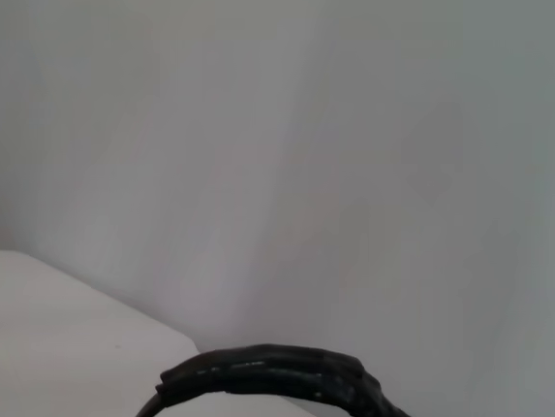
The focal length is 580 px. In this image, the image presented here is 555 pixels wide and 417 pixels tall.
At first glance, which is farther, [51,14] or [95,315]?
[51,14]

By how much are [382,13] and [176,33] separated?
0.949 ft

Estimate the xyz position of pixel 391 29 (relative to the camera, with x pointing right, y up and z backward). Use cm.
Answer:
(10.5, 16.4, -54.2)

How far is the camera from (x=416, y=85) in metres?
0.52

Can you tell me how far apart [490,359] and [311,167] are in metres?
0.25

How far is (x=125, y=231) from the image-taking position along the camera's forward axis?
2.569 ft

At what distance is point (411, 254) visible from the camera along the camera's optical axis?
1.713 ft

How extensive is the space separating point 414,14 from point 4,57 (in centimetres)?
74.2

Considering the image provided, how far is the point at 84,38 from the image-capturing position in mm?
851

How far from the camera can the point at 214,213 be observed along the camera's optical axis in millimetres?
680

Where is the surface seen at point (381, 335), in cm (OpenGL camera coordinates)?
(9.5, -11.6, -53.8)

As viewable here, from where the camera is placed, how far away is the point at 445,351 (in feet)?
1.64

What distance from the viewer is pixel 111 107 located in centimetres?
80.8

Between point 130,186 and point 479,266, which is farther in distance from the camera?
point 130,186

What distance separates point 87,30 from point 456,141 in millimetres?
581

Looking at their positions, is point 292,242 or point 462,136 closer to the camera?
point 462,136

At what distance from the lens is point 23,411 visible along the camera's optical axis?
0.43 meters
